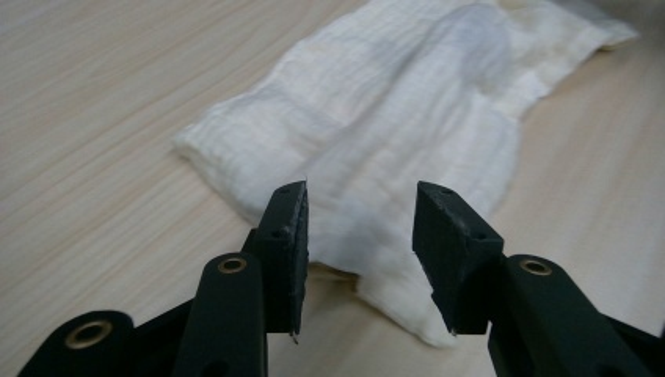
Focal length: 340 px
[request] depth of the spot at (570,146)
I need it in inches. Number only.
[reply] 7.5
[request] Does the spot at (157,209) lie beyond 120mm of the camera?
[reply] yes
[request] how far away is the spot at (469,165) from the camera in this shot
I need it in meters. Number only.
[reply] 0.185
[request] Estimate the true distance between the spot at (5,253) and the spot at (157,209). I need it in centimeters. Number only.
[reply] 7.2
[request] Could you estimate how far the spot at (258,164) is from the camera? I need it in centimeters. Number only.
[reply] 18.6
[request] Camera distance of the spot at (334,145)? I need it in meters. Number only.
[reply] 0.190
